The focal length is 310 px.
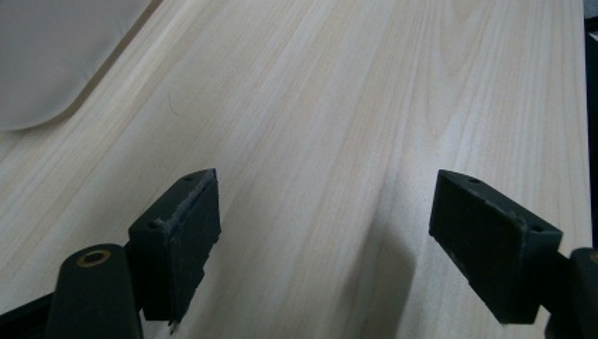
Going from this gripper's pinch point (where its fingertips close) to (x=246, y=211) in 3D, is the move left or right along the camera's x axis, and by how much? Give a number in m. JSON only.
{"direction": "left", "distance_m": 0.029}

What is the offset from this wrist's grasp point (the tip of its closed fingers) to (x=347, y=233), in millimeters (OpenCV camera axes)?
(8, 16, 0)

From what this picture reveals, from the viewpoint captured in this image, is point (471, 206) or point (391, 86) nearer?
point (471, 206)

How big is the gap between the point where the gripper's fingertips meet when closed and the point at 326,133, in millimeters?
28

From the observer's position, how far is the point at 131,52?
0.14 metres

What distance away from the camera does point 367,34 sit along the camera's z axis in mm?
156

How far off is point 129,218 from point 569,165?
0.18m

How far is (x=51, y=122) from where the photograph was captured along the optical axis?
12.0cm

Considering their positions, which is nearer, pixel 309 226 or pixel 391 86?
pixel 309 226

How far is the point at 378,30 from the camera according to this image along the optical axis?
0.16 metres

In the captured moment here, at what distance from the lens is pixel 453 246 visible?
8.2cm

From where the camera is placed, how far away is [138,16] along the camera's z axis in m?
0.14

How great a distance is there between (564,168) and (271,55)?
141mm

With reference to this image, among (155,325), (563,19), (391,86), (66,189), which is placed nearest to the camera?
(155,325)

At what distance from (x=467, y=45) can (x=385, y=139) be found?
78mm

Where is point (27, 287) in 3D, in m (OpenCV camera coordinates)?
(-0.087, 0.038, 0.097)

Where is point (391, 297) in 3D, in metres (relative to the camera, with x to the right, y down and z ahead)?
(0.032, 0.044, 0.106)

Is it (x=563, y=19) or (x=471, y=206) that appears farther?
(x=563, y=19)

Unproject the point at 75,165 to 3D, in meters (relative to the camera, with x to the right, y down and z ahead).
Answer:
(-0.084, -0.001, 0.114)

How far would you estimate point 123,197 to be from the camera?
11.2 cm

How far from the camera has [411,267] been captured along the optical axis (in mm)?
111

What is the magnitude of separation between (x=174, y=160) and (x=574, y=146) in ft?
0.58

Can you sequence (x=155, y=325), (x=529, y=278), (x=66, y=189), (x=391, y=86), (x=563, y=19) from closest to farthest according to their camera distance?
(x=529, y=278) < (x=155, y=325) < (x=66, y=189) < (x=391, y=86) < (x=563, y=19)

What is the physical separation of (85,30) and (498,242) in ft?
0.55

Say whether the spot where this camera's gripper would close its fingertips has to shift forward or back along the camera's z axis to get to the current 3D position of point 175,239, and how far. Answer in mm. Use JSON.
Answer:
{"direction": "back", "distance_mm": 51}

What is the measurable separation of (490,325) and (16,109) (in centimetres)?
19.1

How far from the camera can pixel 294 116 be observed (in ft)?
0.43
